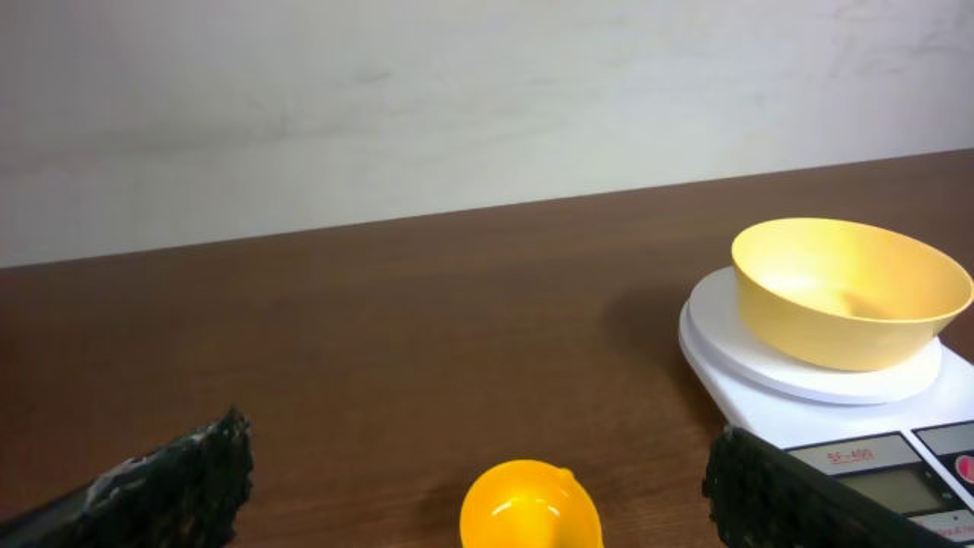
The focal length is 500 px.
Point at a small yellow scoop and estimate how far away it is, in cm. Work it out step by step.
Location: (530, 510)
Opposite edges: (463, 503), (592, 503)
Size in the image = 592 − 463 = 129 px
Physical size ≈ 6.2 cm
Depth = focal length × physical size ÷ size in the image = 500 × 6.2 ÷ 129 = 24.0 cm
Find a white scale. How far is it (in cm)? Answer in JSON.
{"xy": [845, 426], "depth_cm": 26.4}
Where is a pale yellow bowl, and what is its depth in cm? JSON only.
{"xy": [849, 289], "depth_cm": 33.1}
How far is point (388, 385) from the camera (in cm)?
36.1
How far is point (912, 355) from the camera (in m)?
0.270
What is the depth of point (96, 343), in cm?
44.2
